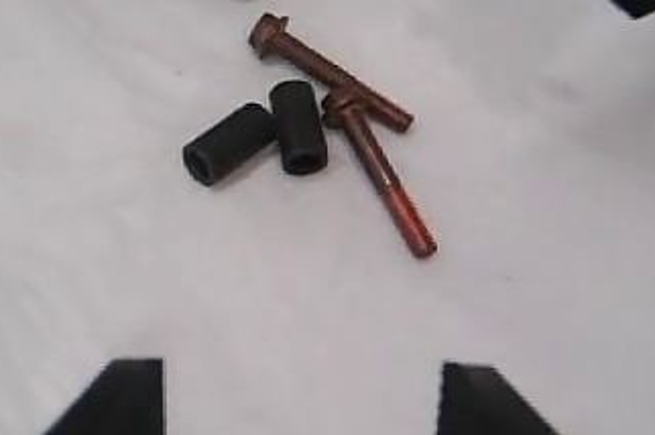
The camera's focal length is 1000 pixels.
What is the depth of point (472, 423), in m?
0.10
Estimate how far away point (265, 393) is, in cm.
33.0
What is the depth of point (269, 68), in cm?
40.7
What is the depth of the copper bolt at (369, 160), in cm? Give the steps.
True size ≈ 7.2 cm
Endpoints: (335, 90), (418, 257)
Apparent size = √((418 − 335)² + (257 − 90)²) = 186 px
Depth = focal length × true size ÷ apparent size = 1000 × 7.2 ÷ 186 = 38.7 cm
